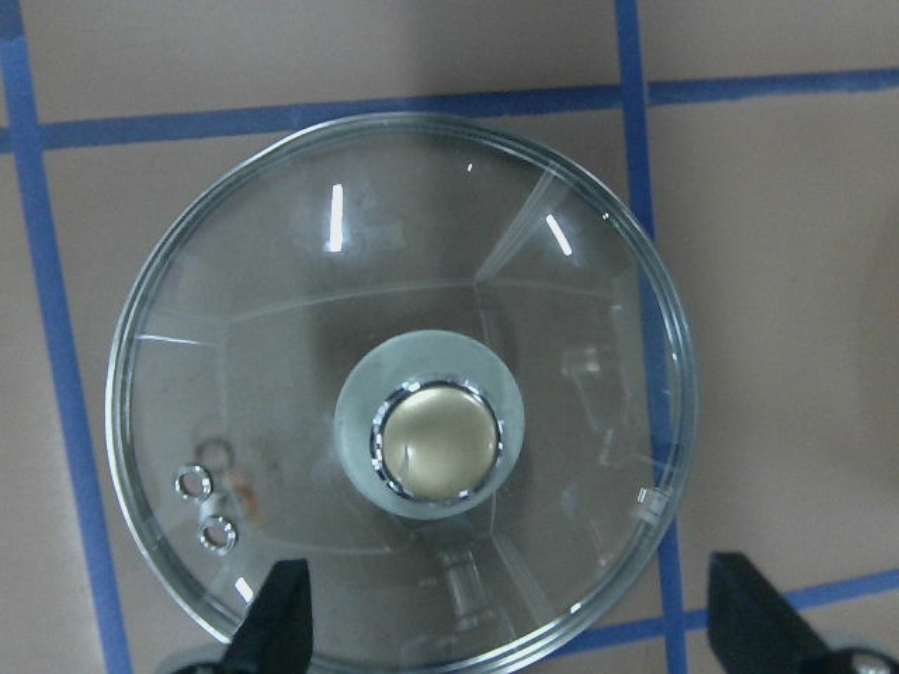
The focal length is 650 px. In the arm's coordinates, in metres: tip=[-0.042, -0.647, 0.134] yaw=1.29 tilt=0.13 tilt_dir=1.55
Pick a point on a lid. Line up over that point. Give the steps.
Lid: pixel (280, 280)
Spot straight below the gripper: (466, 490)
Offset right in the image ~ -0.068 m
Offset up in the image ~ 0.074 m
Image right, in the arm's axes = (cos(yaw), sin(yaw)) = (cos(1.29), sin(1.29)) = (0.277, 0.961)
Image up, in the arm's axes = (-sin(yaw), cos(yaw)) = (-0.961, 0.277)
Move = offset right * image right + offset up * image up = -0.068 * (0.277, 0.961) + 0.074 * (-0.961, 0.277) = (-0.090, -0.045) m
New position = tip + move = (-0.042, -0.647) + (-0.090, -0.045) = (-0.132, -0.692) m
Length of the move = sqrt((-0.090)**2 + (-0.045)**2) = 0.101 m
Lined up before the move (within 0.02 m)? 0.101 >= 0.02, so no
